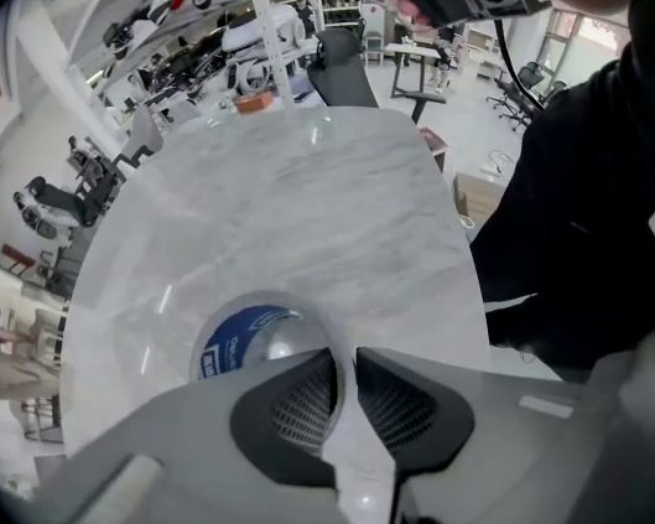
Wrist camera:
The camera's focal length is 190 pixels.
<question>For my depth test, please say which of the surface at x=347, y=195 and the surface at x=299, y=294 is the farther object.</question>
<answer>the surface at x=347, y=195</answer>
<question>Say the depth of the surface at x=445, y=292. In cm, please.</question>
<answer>13.3 centimeters</answer>
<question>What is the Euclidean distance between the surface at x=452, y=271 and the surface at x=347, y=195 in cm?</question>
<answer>12.5 centimeters</answer>
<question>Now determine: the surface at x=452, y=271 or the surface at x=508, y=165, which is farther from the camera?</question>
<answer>the surface at x=508, y=165</answer>
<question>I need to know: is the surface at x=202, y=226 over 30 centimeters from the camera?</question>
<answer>no</answer>
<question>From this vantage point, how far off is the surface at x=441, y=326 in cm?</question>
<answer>12.4 centimeters</answer>
